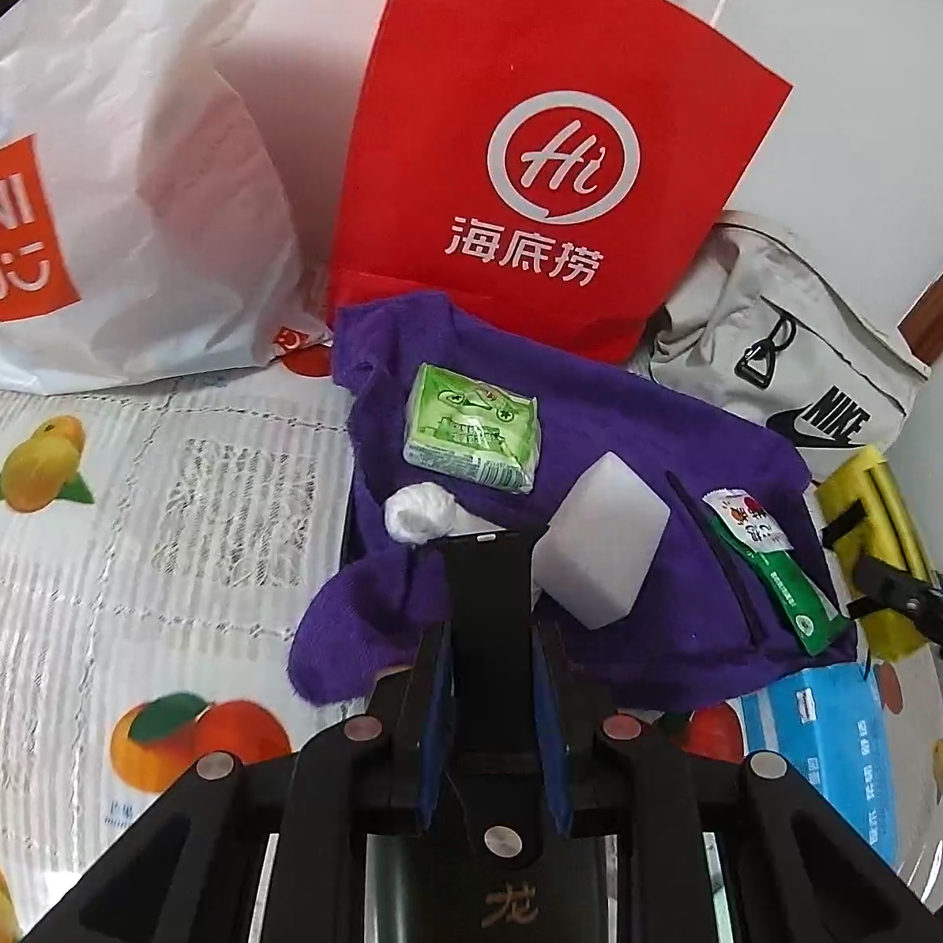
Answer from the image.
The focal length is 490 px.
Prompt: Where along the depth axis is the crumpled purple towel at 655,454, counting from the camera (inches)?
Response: ~13.2 inches

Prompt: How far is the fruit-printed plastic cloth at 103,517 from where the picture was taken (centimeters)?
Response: ~18.6 centimeters

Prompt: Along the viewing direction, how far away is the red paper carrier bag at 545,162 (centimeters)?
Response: ~21.0 centimeters

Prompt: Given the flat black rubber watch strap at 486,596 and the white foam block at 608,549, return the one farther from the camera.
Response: The white foam block

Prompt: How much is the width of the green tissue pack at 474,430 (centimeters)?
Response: ~7.4 centimeters

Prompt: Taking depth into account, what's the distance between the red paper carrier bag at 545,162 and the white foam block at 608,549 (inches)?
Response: ~8.2 inches

